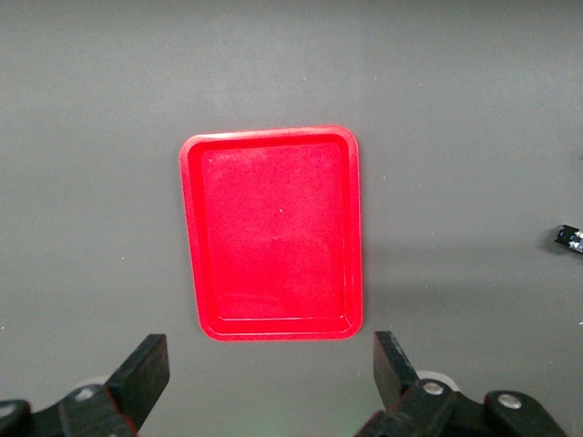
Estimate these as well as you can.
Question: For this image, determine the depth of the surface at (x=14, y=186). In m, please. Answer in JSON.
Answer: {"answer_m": 0.59}

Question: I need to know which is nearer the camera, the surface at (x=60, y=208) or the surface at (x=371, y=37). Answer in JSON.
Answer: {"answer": "surface at (x=371, y=37)"}

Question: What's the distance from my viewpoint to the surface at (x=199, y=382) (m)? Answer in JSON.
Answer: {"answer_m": 0.63}

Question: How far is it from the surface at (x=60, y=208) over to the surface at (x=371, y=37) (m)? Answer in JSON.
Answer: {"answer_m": 0.57}

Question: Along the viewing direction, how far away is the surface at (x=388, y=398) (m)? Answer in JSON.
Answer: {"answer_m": 0.13}

